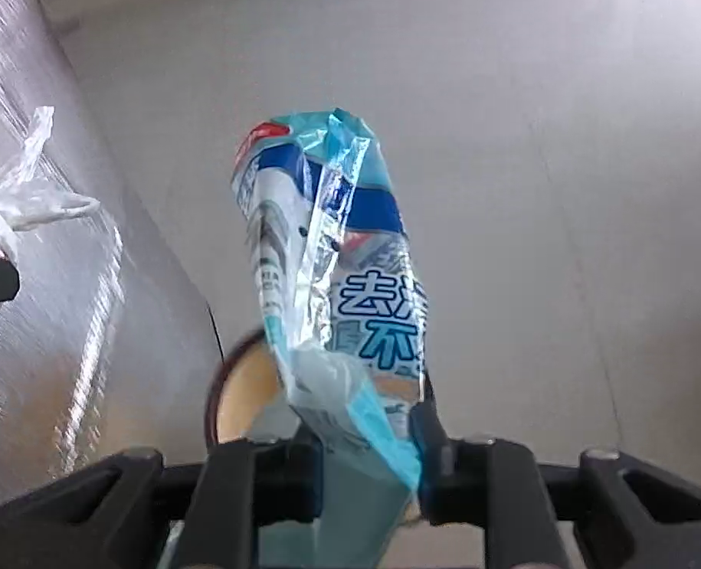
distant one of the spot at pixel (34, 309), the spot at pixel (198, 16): the spot at pixel (198, 16)
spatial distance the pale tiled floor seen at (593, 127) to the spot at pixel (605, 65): 0.26 m
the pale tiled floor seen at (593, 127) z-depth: 1.12 m
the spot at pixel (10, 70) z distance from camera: 0.46 m
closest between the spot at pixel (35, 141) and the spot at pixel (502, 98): the spot at pixel (35, 141)
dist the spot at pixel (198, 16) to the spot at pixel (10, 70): 1.43 m
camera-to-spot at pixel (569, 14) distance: 1.40 m
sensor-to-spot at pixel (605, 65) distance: 1.24 m
